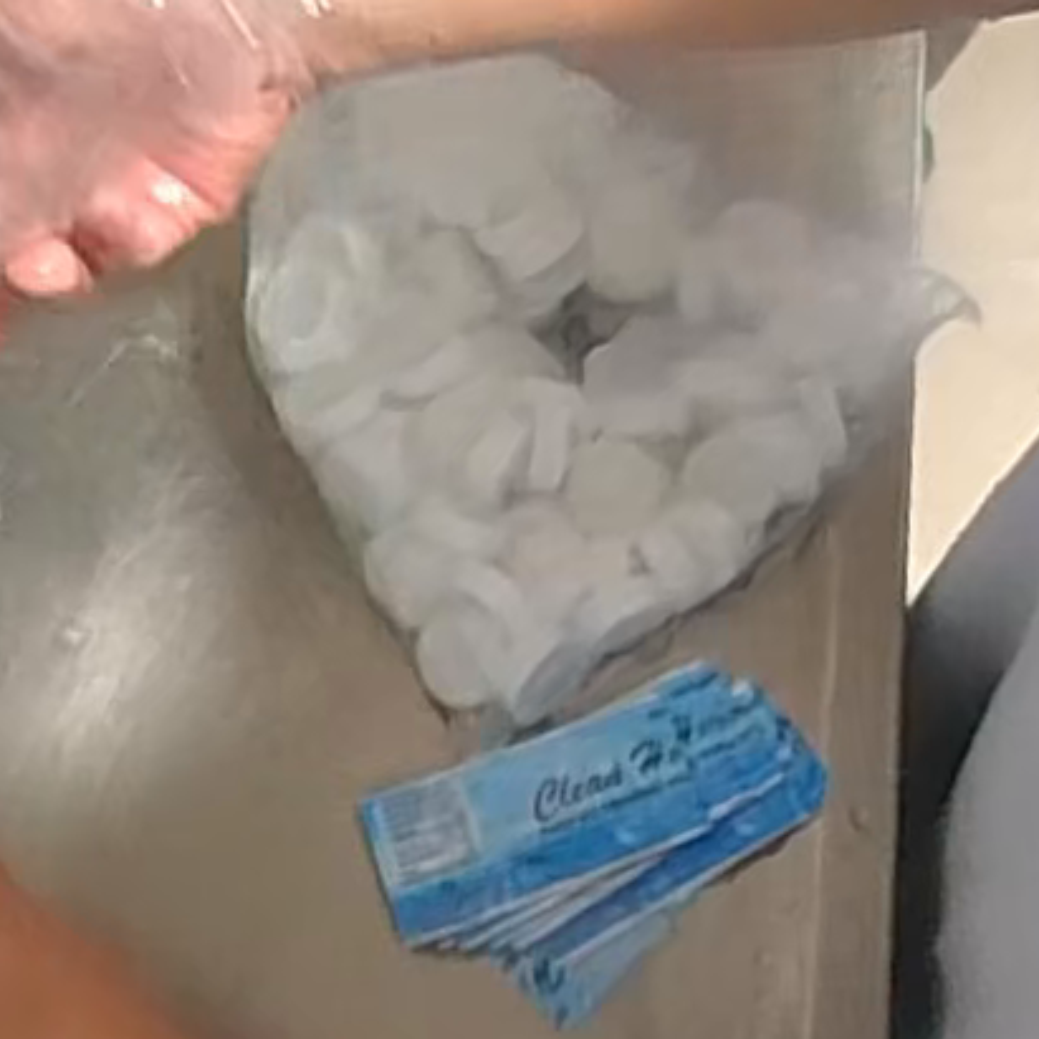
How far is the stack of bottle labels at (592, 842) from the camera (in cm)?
50.4
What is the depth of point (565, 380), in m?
0.52
